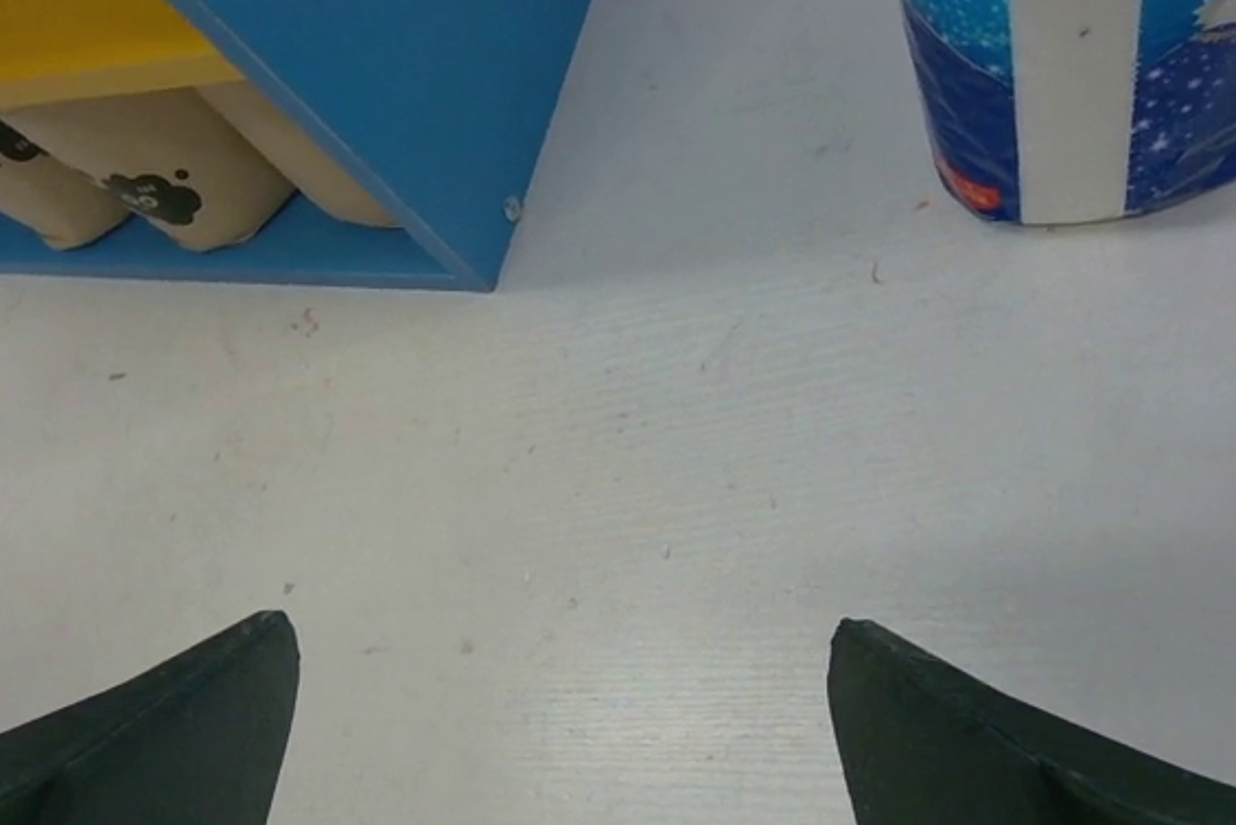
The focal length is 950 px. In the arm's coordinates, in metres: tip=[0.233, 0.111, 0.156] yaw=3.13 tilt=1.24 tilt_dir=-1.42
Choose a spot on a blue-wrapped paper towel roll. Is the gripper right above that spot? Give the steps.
Blue-wrapped paper towel roll: at (1110, 97)
Where the gripper would land: (802, 733)
Error right in the picture ≈ 0.106 m
Error up in the picture ≈ 0.149 m
Picture right, in the arm's axes = (cos(yaw), sin(yaw)) = (cos(3.13), sin(3.13)) = (-1.000, 0.012)
Picture up, in the arm's axes = (-sin(yaw), cos(yaw)) = (-0.012, -1.000)
Move = error right × picture right + error up × picture up = 0.106 × (-1.000, 0.012) + 0.149 × (-0.012, -1.000) = (-0.108, -0.148) m
Target = tip + move = (0.233, 0.111) + (-0.108, -0.148) = (0.125, -0.037) m
Distance to move = √((-0.108)² + (-0.148)²) = 0.183 m
Lined up (within 0.02 m)? 0.183 ≥ 0.02, so no
